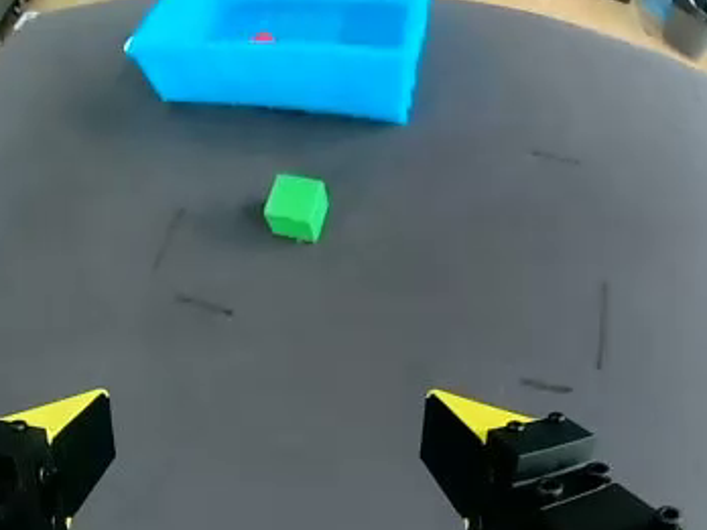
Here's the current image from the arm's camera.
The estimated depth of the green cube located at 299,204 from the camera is 257 mm.
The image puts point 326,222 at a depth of 283 mm.
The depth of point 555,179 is 283 mm.
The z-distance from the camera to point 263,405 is 241 mm.
